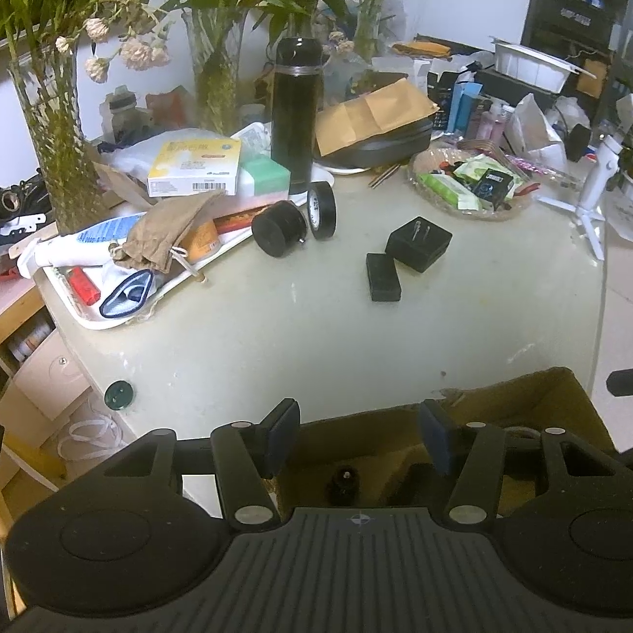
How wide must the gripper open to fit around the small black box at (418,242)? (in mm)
63 mm
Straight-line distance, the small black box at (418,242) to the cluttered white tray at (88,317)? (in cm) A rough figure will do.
38 cm
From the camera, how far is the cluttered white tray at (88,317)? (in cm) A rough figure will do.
30 cm
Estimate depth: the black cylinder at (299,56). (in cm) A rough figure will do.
37 cm
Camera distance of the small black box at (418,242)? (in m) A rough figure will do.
0.41 m
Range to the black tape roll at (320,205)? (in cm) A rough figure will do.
41 cm
